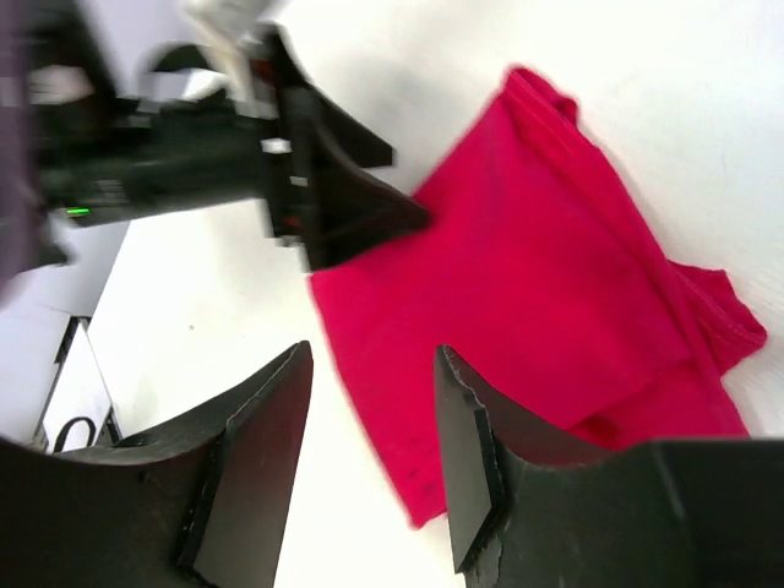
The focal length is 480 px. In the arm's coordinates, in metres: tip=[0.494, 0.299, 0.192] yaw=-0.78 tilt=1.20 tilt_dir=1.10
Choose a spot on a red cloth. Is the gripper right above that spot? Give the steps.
Red cloth: at (540, 275)
Spot straight below the gripper: (549, 374)
Offset right in the picture ≈ -0.003 m
Offset up in the picture ≈ 0.057 m
Picture right, in the arm's axes = (cos(yaw), sin(yaw)) = (cos(-0.78), sin(-0.78)) = (0.711, -0.703)
Picture up, in the arm's axes = (-sin(yaw), cos(yaw)) = (0.703, 0.711)
Move = offset right × picture right + offset up × picture up = -0.003 × (0.711, -0.703) + 0.057 × (0.703, 0.711) = (0.038, 0.043) m
Target = tip + move = (0.494, 0.299) + (0.038, 0.043) = (0.532, 0.342) m
Distance to move = √(0.038² + 0.043²) = 0.057 m
Lined up (within 0.02 m)? 0.057 ≥ 0.02, so no
